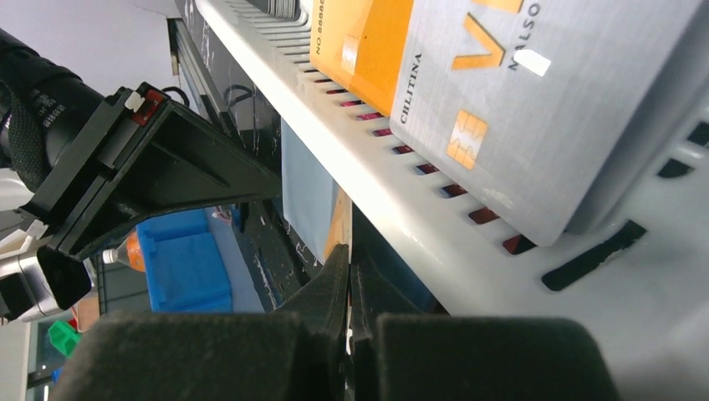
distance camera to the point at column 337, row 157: 9.5 centimeters
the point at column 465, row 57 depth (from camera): 7.4 centimeters
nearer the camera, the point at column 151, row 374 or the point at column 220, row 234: The point at column 151, row 374
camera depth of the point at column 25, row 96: 18.4 centimeters
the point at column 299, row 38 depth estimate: 16.3 centimeters
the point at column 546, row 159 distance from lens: 6.4 centimeters
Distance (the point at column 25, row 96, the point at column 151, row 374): 22.7 centimeters
